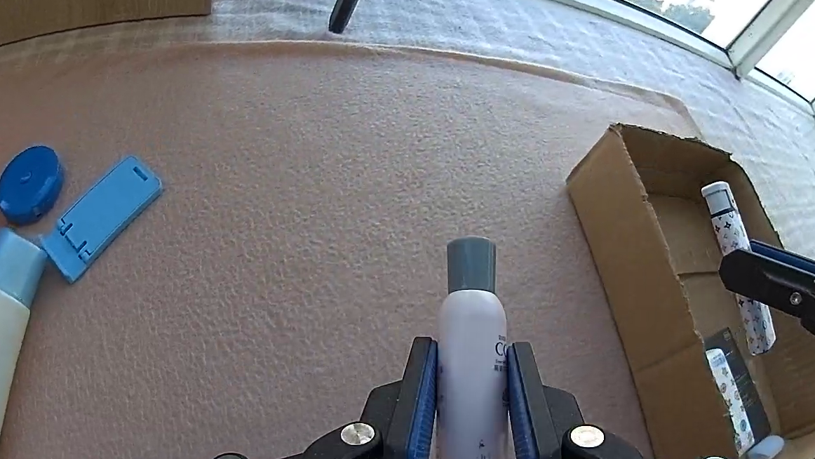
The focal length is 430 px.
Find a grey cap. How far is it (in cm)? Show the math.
Location: (472, 266)
Opposite edges: (447, 265), (495, 264)
Apparent span = sqrt((495 - 447)^2 + (265 - 264)^2) = 48 px
Physical span ≈ 1.5 cm
Depth = focal length * physical span / apparent span = 430 * 1.5 / 48 = 13.4 cm
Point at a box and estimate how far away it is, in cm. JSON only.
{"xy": [617, 265], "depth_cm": 26.3}
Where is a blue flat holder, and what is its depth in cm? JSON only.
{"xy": [102, 227], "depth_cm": 16.4}
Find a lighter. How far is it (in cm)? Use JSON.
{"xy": [726, 226], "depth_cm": 17.1}
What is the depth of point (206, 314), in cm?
17.5
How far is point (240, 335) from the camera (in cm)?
17.7
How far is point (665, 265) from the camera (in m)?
0.224
